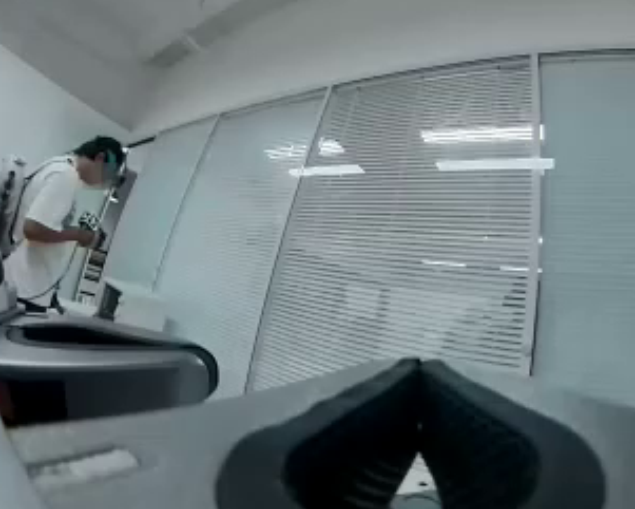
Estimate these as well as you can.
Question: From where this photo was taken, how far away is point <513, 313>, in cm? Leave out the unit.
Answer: 87.6

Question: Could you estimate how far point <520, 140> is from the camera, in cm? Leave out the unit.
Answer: 99.9

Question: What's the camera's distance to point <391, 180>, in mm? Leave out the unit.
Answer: 1313

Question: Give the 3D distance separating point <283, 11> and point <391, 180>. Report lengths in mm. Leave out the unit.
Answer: 2457

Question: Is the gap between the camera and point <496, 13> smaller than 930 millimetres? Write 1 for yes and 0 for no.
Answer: 0

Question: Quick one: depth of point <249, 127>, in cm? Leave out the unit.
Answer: 213.4

